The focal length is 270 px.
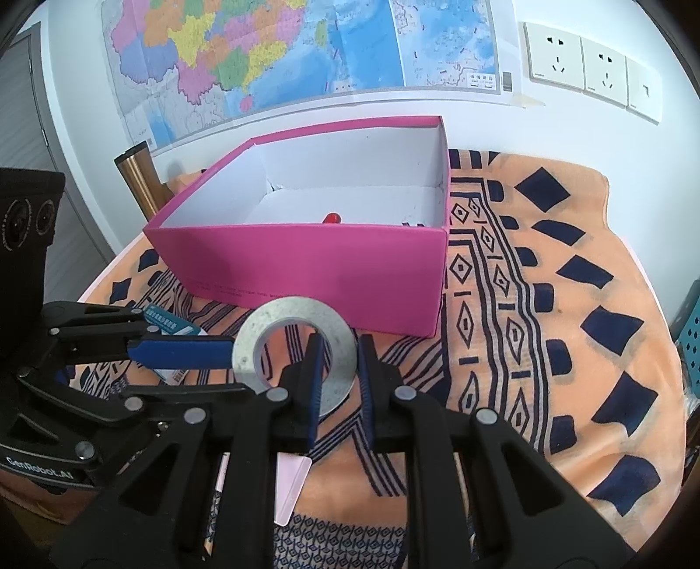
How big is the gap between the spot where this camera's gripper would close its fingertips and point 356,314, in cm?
7.7

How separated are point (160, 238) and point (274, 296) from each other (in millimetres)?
134

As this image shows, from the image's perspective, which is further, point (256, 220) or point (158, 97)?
point (158, 97)

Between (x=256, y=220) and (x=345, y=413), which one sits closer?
(x=345, y=413)

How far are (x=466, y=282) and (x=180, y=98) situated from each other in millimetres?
627

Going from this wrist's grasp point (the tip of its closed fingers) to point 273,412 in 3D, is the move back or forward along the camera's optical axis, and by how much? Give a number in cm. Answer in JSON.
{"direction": "back", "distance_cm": 6.0}

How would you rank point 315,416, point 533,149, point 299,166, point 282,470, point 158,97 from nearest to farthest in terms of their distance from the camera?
point 315,416
point 282,470
point 533,149
point 299,166
point 158,97

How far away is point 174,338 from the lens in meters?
0.11

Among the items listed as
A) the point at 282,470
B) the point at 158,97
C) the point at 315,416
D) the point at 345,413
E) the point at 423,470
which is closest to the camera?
the point at 423,470

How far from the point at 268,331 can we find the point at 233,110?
46.4 centimetres

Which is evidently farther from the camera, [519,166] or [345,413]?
[519,166]

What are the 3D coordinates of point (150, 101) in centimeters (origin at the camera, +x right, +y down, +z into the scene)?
(-46.7, -42.7, 43.6)

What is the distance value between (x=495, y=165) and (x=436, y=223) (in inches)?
5.08

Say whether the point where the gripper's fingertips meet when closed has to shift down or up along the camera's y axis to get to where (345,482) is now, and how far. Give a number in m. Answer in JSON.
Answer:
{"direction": "down", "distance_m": 0.093}

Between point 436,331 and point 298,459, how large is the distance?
0.465ft

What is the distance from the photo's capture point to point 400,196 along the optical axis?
1.137 ft

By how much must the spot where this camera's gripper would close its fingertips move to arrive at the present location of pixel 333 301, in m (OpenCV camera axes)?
(-0.006, -0.016, 0.074)

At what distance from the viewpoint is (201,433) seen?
2.25 inches

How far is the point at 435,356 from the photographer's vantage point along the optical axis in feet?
0.60

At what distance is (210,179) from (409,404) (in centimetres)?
35.3

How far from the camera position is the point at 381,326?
207 mm

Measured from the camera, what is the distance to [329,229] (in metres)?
0.15

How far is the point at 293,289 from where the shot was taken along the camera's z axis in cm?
20.8

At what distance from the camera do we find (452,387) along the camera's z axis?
0.16 m

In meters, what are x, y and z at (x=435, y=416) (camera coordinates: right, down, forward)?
(0.027, 0.040, 0.065)

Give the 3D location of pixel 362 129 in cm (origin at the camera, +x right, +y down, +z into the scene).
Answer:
(3.1, -19.2, 31.9)

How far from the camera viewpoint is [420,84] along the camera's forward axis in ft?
0.93
